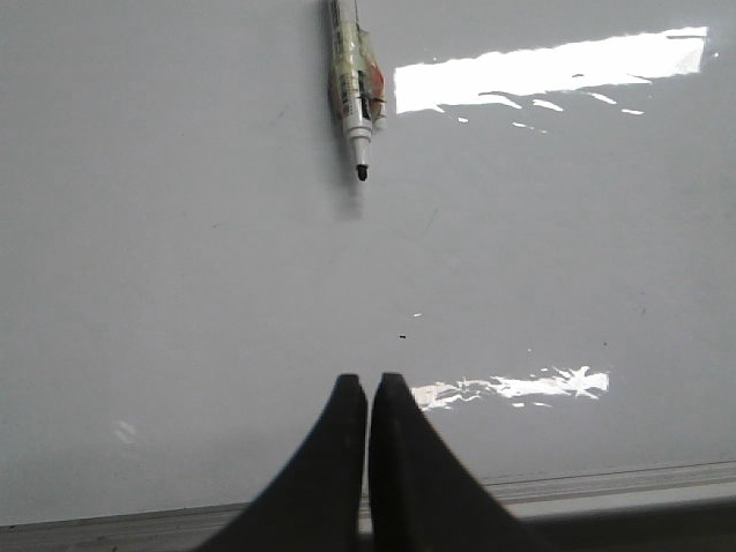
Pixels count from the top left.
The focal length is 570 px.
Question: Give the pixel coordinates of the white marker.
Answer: 351,91

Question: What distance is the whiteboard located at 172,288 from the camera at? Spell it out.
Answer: Twenty-eight centimetres

